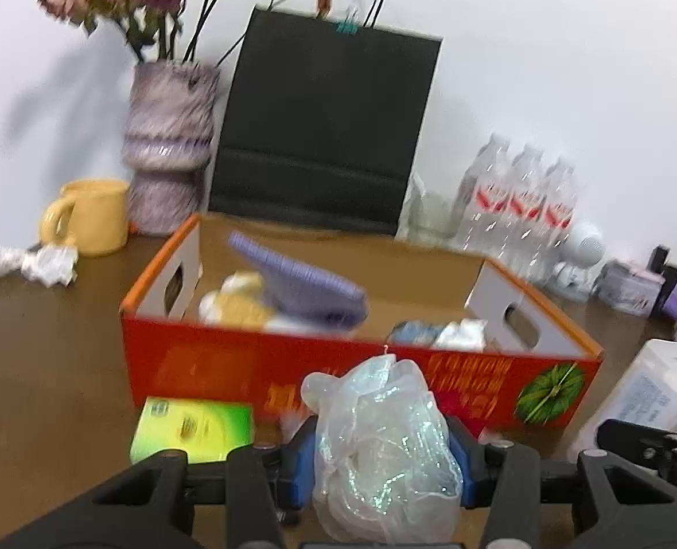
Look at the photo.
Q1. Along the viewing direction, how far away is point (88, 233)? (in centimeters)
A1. 45.5 centimeters.

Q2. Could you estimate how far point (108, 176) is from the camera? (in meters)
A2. 0.641 meters.

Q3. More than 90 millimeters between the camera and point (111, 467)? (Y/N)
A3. Y.

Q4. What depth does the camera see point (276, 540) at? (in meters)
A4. 0.059 meters.

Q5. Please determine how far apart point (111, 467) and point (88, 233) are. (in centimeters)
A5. 34.9 centimeters.

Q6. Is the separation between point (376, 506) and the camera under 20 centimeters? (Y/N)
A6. Y.

